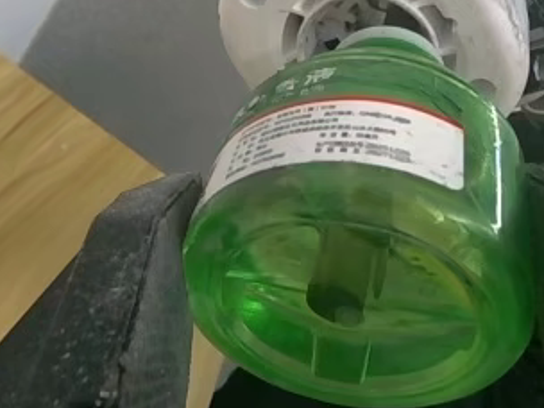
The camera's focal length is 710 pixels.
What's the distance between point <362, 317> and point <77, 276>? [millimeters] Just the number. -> 37
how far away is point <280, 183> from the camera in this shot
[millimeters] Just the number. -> 83
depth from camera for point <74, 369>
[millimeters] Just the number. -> 63
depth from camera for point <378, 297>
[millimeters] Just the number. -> 92
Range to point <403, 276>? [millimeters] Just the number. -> 88
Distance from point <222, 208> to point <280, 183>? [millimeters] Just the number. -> 8
